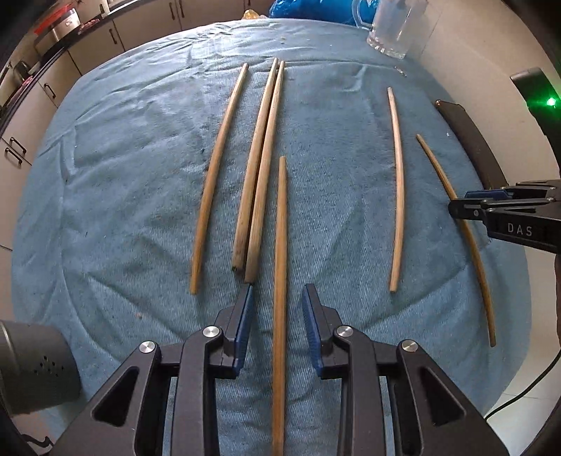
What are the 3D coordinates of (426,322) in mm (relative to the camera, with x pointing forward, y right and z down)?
(128, 115, 68)

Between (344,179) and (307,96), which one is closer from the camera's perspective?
(344,179)

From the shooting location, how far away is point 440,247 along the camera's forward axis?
0.483 ft

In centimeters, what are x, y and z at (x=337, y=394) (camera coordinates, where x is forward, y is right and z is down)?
(11.2, 3.9, 10.7)

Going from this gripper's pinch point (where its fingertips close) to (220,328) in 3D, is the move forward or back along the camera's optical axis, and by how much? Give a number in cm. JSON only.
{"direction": "back", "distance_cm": 5.3}

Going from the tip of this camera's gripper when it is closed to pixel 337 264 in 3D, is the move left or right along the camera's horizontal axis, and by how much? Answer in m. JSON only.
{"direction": "right", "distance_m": 0.039}

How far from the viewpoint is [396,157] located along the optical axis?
0.167 metres

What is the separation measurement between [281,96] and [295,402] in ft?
0.837

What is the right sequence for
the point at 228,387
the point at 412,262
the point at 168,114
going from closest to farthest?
the point at 228,387, the point at 412,262, the point at 168,114

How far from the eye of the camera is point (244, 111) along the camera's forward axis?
172mm

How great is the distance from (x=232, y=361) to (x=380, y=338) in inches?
4.29

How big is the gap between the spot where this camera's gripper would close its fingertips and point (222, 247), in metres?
0.045

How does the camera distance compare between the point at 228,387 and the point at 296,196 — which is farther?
the point at 296,196

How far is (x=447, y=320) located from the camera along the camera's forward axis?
129 mm

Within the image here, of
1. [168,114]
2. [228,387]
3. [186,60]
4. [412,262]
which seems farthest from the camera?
[186,60]

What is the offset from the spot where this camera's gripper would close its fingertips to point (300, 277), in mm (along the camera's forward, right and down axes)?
(4, 14, -7)

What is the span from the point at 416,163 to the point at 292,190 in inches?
5.17

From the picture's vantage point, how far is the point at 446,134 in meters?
0.193

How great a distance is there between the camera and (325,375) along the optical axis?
0.064 meters

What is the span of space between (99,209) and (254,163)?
140 mm

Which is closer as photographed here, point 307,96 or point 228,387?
point 228,387

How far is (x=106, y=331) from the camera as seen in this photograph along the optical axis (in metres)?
0.110

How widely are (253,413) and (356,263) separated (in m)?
0.125

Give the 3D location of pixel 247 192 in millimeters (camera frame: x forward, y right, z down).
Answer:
(144, -22, -29)

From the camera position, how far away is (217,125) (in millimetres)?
165

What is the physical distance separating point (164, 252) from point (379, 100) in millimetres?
264

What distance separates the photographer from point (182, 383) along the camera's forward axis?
48 millimetres
